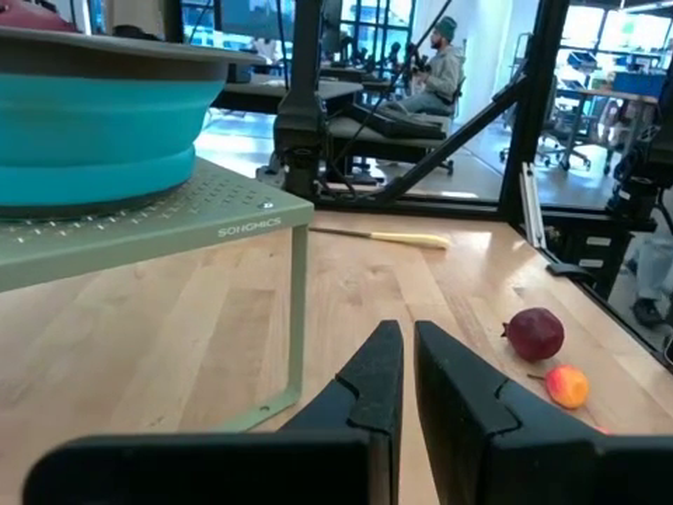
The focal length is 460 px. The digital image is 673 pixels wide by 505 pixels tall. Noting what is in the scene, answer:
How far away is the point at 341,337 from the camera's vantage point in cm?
42.1

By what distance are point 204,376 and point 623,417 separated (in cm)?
32.9

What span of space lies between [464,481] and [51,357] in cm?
38.8

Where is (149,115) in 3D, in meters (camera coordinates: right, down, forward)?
(-0.083, -0.061, 0.206)

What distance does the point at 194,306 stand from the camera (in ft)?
1.483

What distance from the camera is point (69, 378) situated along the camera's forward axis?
0.346 meters

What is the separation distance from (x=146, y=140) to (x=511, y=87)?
0.647 m

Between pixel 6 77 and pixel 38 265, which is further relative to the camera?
pixel 38 265

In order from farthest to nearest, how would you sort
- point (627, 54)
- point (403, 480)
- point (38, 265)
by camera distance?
point (627, 54) → point (403, 480) → point (38, 265)

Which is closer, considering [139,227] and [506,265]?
[139,227]

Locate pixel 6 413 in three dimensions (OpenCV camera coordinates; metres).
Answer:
(-0.219, 0.107, 0.310)

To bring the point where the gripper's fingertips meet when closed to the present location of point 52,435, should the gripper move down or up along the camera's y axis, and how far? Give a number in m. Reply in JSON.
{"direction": "down", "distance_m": 0.096}

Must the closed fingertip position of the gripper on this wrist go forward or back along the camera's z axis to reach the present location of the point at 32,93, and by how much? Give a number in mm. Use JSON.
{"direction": "forward", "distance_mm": 65}

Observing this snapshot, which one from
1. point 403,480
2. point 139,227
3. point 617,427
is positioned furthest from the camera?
point 617,427

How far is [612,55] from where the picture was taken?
4268 millimetres

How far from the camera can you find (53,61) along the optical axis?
0.552ft

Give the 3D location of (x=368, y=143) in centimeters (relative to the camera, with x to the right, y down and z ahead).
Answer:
(8.0, -27.1, 113.4)

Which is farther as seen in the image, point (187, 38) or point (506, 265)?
point (187, 38)

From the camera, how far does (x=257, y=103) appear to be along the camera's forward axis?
118.8 cm

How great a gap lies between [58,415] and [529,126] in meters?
0.721

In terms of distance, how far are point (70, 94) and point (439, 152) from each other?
0.633 meters

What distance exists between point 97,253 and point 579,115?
4747mm

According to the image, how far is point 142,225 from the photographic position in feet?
0.743

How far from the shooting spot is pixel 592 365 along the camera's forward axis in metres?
0.401

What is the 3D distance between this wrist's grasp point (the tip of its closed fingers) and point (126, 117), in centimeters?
15.9

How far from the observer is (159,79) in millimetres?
194

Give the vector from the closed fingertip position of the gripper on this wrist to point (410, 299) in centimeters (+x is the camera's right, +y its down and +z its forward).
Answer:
(6.5, 3.2, 38.8)
